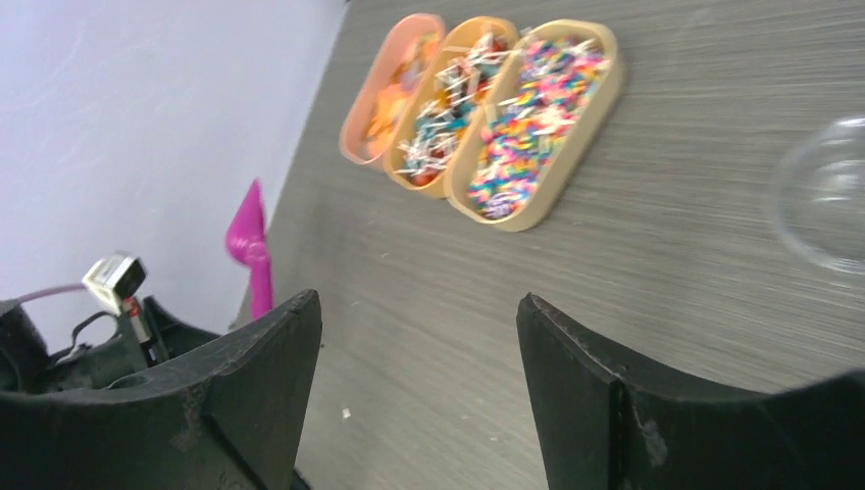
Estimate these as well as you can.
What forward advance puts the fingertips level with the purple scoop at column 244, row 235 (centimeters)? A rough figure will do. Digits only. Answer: 26
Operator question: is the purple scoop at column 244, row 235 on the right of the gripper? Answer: no
